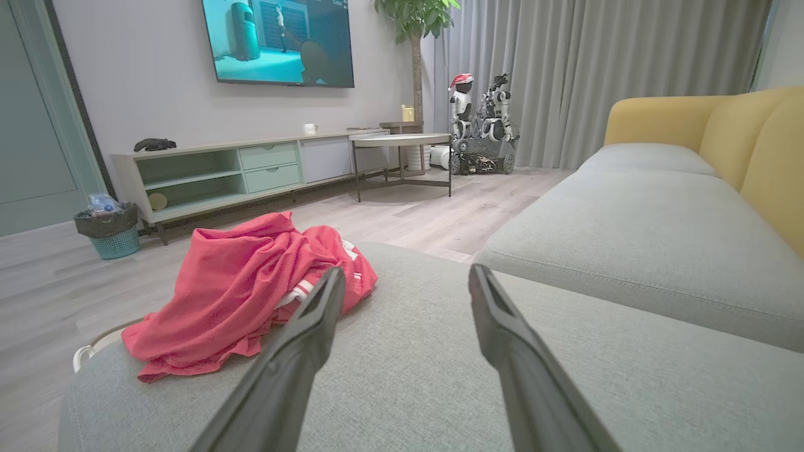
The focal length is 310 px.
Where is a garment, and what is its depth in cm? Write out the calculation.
Location: (255, 265)
Edge pixels: (212, 229), (261, 335)
Size in pixels = √((261 − 212)² + (335 − 229)²) = 117 px
Physical size ≈ 12.5 cm
Depth = focal length × physical size ÷ size in pixels = 310 × 12.5 ÷ 117 = 33.1 cm
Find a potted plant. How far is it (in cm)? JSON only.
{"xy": [419, 16], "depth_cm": 299.0}
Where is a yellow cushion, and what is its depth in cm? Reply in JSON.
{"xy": [741, 113], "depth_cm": 122.0}
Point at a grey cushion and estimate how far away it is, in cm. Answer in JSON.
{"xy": [646, 239], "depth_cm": 56.0}
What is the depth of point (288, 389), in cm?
6.7
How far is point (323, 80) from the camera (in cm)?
254.6
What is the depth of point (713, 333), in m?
0.317
